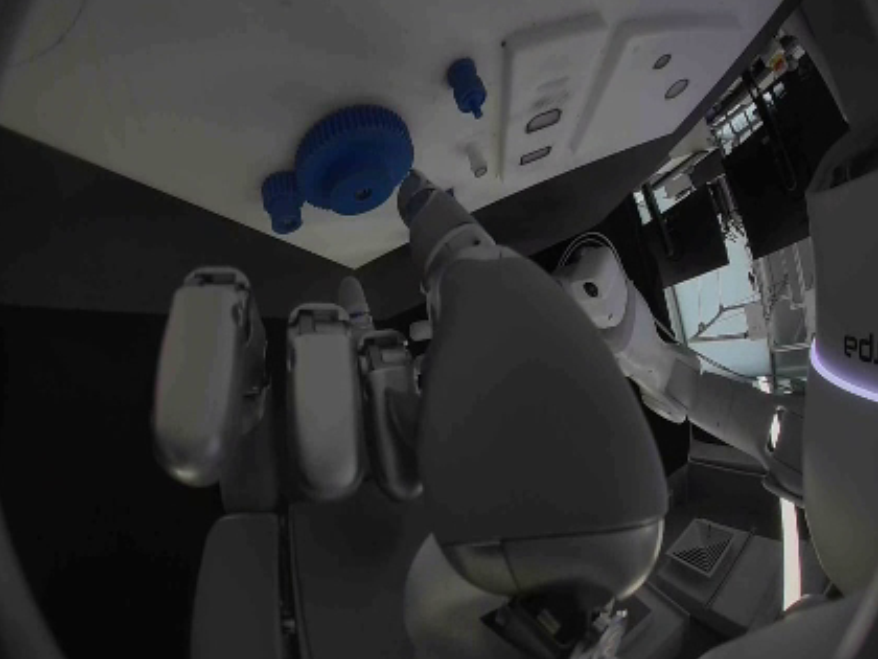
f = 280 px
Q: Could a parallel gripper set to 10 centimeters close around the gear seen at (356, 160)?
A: yes
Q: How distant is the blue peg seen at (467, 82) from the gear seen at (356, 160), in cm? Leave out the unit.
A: 5.6
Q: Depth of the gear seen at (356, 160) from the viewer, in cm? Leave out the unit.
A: 11.9
